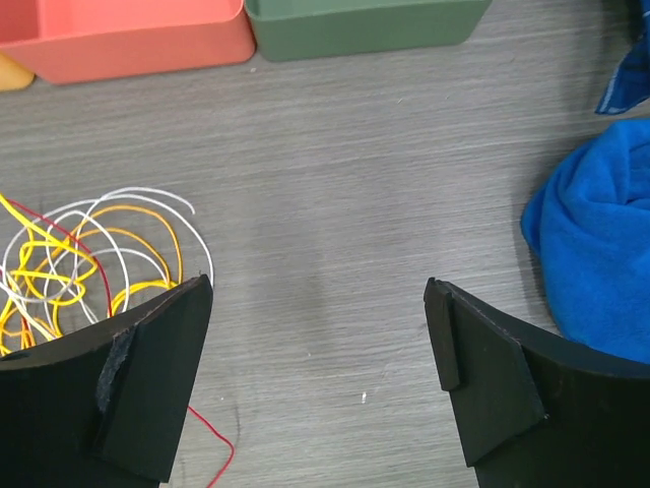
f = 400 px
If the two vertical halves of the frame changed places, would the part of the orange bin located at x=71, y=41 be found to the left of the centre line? No.
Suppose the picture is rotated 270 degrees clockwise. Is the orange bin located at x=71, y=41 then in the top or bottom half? Bottom.
